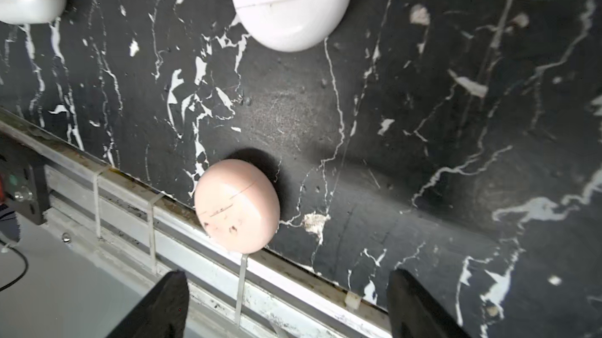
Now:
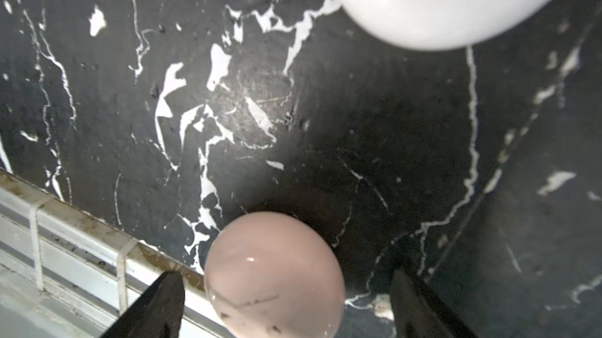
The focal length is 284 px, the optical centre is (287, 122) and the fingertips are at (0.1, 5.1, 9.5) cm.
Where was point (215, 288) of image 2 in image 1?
[199, 206]
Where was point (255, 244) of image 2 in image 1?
[220, 174]
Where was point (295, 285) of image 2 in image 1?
[242, 196]
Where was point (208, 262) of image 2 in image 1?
[196, 190]
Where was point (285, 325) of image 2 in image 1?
[239, 225]
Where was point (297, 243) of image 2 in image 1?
[245, 172]
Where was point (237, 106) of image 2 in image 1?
[212, 93]
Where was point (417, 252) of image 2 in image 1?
[322, 181]
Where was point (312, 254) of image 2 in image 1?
[253, 178]
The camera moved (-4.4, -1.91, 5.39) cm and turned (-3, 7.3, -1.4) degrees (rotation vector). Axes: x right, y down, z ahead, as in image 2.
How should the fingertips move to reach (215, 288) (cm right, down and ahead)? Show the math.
Same point in image 1: (199, 206)
Lens distortion: small
Without the rotation = (199, 206) rotated by (3, -7.3, 1.4) degrees = (157, 191)
Parallax in y = 191 − 288 = -97 px
Pixels from centre = 191 − 122 = 69 px
Depth = (focal length × move down − pixels from centre × move ahead) / parallax = (284 × (-1.91) − 69 × 5.39) / (-97) = (-542.44 − 371.91) / (-97) = -914.35 / (-97) = 9.4 cm
Right of the camera ≈ -2.4 cm
Down from the camera ≈ 5.1 cm
From the fingertips = (right, down, depth) − fingertips = (-2.4, 5.1, 9.4) − (0.1, 5.1, 9.5) = (-2.5, 0.0, -0.1) cm
Between the fingers? maybe
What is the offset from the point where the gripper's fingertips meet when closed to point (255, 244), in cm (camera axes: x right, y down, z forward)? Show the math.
Same point in image 1: (220, 174)
Lens distortion: small
Without the rotation = (220, 174) rotated by (3, -7.3, 1.4) degrees = (180, 158)
Parallax in y = 158 − 244 = -86 px
Pixels from centre = 158 − 122 = 36 px
Depth = (focal length × move down − pixels from centre × move ahead) / parallax = (284 × (-1.91) − 36 × 5.39) / (-86) = (-542.44 − 194.04) / (-86) = -736.48 / (-86) = 8.6 cm
Right of the camera ≈ -1.0 cm
Down from the camera ≈ 3.4 cm
From the fingertips = (right, down, depth) − fingertips = (-1.0, 3.4, 8.6) − (0.1, 5.1, 9.5) = (-1.1, -1.7, -0.9) cm
Between the fingers? no
